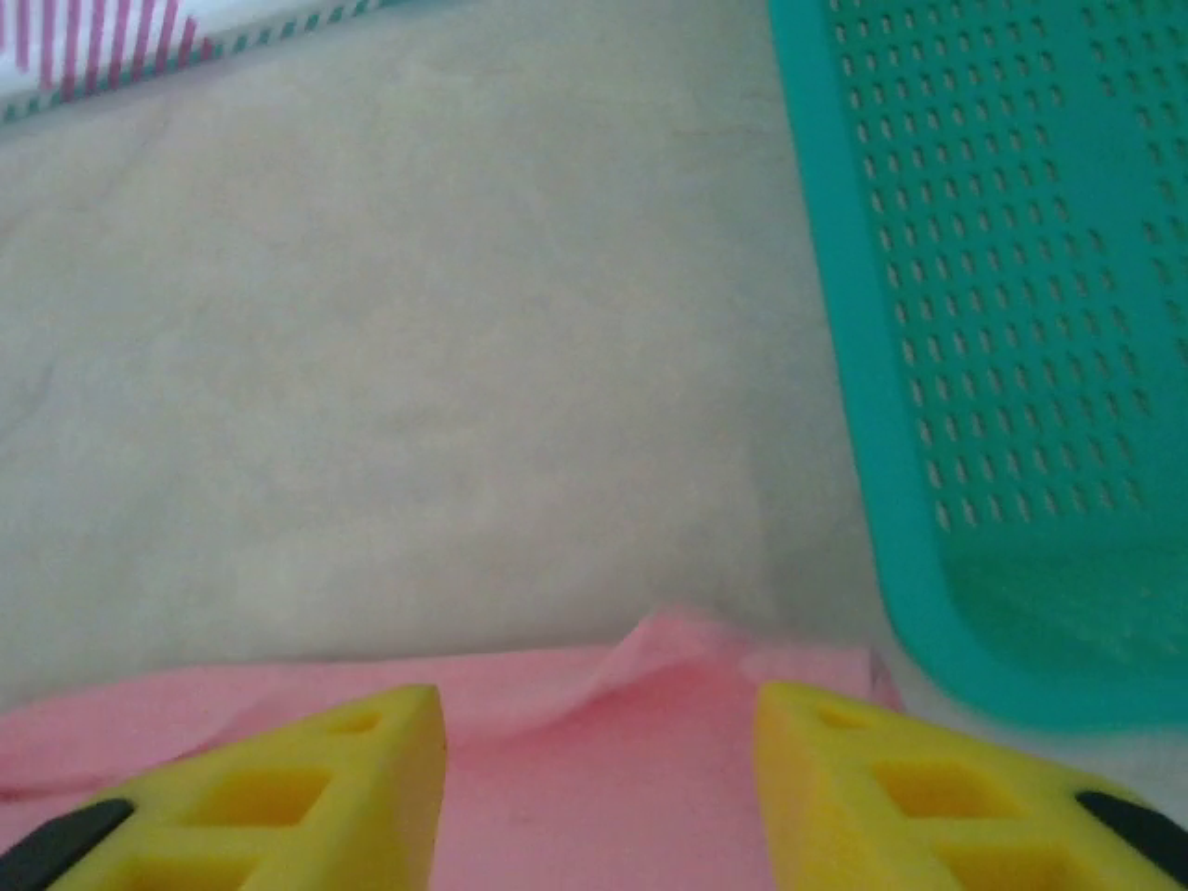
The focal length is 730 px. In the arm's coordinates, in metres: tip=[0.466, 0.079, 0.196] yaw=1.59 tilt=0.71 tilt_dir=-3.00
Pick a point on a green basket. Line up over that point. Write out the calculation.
Green basket: pixel (984, 372)
Going straight down, the gripper lands at: (650, 664)
Offset right in the picture ≈ 0.125 m
Offset up in the picture ≈ 0.102 m
Picture right, in the arm's axes = (cos(yaw), sin(yaw)) = (cos(1.59), sin(1.59)) = (-0.019, 1.000)
Picture up, in the arm's axes = (-sin(yaw), cos(yaw)) = (-1.000, -0.019)
Move = offset right × picture right + offset up × picture up = 0.125 × (-0.019, 1.000) + 0.102 × (-1.000, -0.019) = (-0.104, 0.123) m
New position = tip + move = (0.466, 0.079) + (-0.104, 0.123) = (0.362, 0.202) m
Length of the move = √((-0.104)² + 0.123²) = 0.161 m
Already lined up (within 0.02 m)? 0.161 ≥ 0.02, so no
